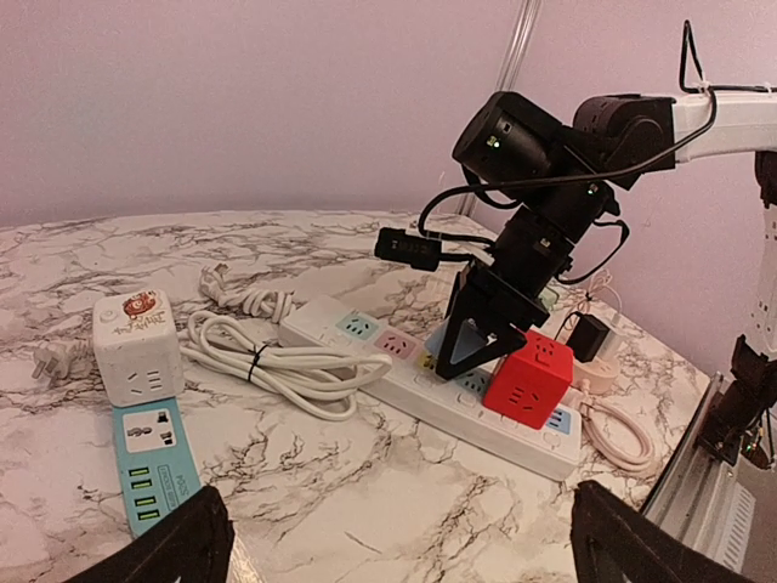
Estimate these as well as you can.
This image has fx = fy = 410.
the white power strip near (449, 406) distance along gripper axis (inches): 8
gap fingertips the red cube adapter near (532, 379) (inches): 10
